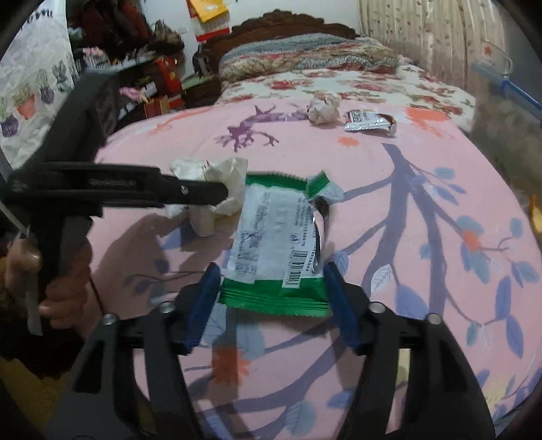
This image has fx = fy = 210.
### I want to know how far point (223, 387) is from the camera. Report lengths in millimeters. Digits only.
98

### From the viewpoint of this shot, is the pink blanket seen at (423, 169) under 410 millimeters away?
yes

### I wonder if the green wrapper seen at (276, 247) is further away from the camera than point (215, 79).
no

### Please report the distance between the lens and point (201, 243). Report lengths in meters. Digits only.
0.177

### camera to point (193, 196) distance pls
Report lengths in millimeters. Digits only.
143

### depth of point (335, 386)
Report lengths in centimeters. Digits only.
9.0

